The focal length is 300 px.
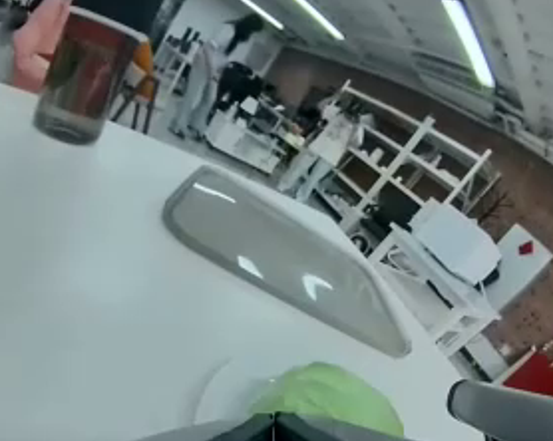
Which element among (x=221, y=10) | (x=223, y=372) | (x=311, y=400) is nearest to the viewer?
(x=311, y=400)

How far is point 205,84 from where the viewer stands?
11.347 feet

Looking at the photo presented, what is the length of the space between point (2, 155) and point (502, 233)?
4262 mm

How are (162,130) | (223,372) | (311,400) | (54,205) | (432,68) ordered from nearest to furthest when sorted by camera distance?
(311,400) < (223,372) < (54,205) < (162,130) < (432,68)

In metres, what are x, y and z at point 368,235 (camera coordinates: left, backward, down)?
(-1.166, -3.712, 0.174)

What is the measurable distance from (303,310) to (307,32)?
6.647 meters

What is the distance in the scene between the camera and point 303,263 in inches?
16.01

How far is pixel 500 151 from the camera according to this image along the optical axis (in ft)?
11.460

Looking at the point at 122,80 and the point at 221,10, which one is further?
the point at 221,10

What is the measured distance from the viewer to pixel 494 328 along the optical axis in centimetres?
294.6

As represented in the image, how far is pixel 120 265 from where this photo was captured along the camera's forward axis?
208 mm

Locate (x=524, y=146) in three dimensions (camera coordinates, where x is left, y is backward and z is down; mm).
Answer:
(-3192, -3288, -1061)

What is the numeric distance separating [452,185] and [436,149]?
0.877 meters

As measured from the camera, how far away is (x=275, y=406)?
0.128 m

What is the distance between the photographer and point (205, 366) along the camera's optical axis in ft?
0.581

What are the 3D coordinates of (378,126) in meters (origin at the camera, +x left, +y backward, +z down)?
(-1.647, -4.731, -1.557)

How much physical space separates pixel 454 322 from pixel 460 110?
4003mm

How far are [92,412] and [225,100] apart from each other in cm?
533.7

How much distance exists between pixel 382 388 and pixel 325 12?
6186mm

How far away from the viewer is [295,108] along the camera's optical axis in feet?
19.453

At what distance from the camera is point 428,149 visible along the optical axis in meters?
4.049

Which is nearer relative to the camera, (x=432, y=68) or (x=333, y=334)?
(x=333, y=334)

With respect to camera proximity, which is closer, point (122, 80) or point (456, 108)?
point (122, 80)
